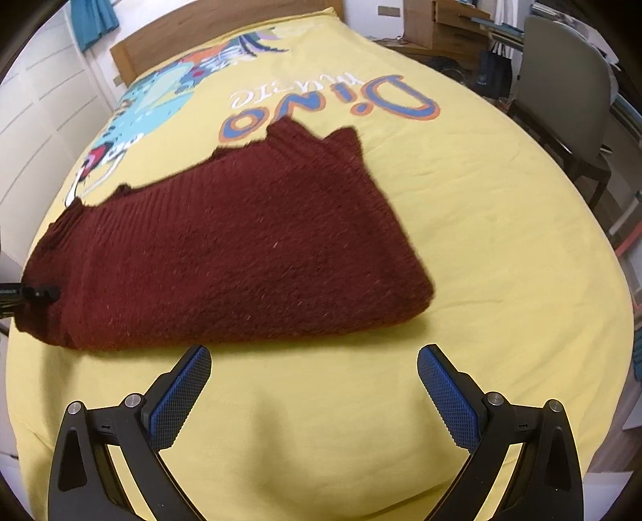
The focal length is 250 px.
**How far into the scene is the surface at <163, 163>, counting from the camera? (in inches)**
12.2 inches

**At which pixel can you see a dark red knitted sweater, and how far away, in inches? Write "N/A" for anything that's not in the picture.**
<225, 240>, 7.2 inches

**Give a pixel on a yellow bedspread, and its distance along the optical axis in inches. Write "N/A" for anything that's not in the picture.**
<481, 280>, 6.6 inches

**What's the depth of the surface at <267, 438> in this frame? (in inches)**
5.6 inches

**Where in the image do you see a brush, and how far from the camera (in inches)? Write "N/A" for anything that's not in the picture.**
N/A

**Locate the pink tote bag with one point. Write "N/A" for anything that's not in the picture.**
N/A

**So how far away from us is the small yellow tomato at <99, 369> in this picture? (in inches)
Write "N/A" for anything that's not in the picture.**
N/A

